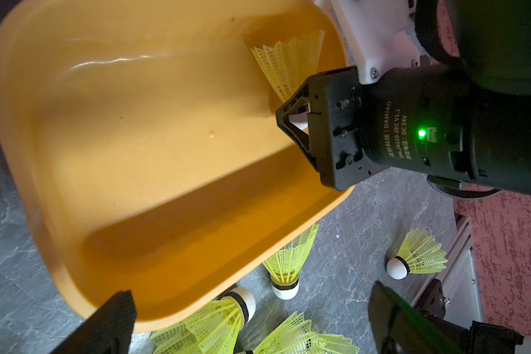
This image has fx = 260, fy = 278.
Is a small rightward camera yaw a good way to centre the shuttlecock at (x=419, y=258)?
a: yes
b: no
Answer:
a
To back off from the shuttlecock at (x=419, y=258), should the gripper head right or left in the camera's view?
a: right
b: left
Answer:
b
